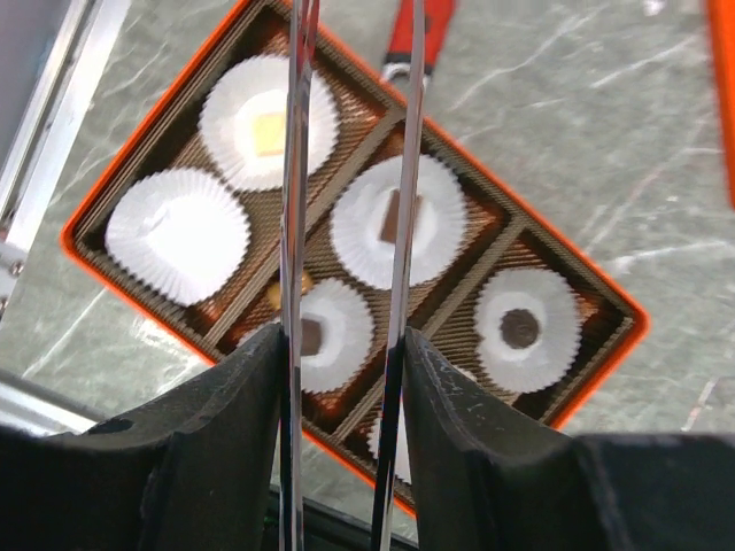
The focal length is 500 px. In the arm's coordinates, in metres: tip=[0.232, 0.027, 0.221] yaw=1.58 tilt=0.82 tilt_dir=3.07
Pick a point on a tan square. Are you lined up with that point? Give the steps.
Tan square: pixel (268, 134)
Going straight down, the gripper lands at: (332, 284)
Error right in the picture ≈ -0.042 m
Error up in the picture ≈ 0.096 m
Picture right, in the arm's axes = (cos(yaw), sin(yaw)) = (cos(1.58), sin(1.58)) = (-0.009, 1.000)
Picture up, in the arm's axes = (-sin(yaw), cos(yaw)) = (-1.000, -0.009)
Move = error right × picture right + error up × picture up = -0.042 × (-0.009, 1.000) + 0.096 × (-1.000, -0.009) = (-0.096, -0.043) m
Goal = tip + move = (0.232, 0.027) + (-0.096, -0.043) = (0.136, -0.016) m
Length of the move = √((-0.096)² + (-0.043)²) = 0.105 m
Lined up (within 0.02 m)? 0.105 ≥ 0.02, so no
